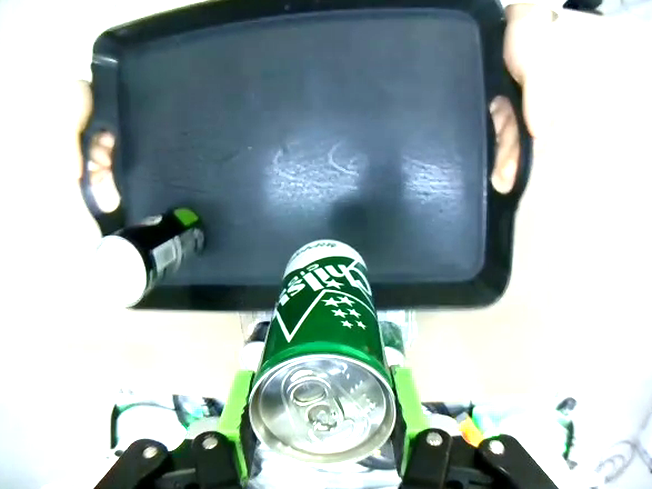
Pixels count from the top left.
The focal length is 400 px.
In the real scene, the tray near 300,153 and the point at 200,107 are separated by 4.2 inches, point to point.
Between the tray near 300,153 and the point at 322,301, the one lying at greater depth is the tray near 300,153.
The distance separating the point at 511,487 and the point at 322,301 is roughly 3.7 inches.
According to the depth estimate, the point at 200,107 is 13.9 inches from the camera.
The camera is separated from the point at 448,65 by 12.7 inches.
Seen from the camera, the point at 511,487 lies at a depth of 3.2 inches.
